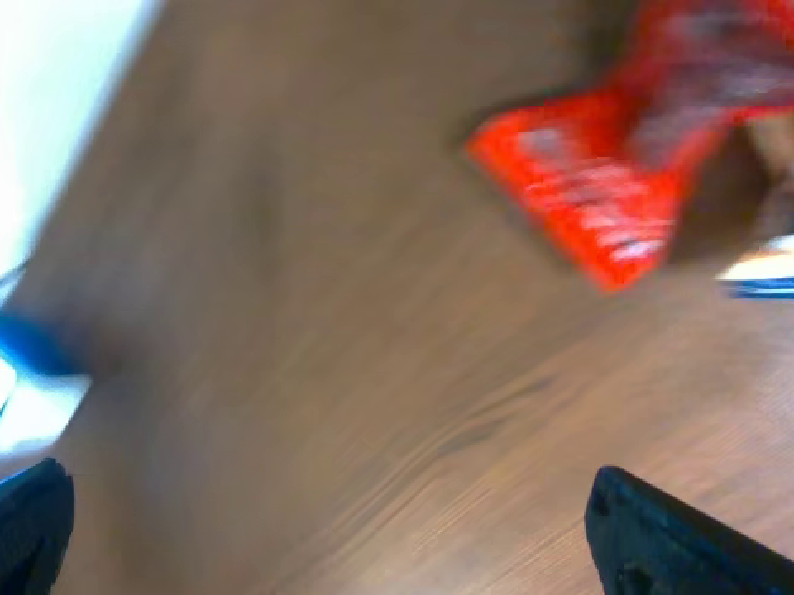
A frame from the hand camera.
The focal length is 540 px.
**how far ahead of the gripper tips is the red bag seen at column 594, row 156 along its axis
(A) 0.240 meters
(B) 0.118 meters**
A

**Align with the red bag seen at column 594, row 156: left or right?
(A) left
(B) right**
B

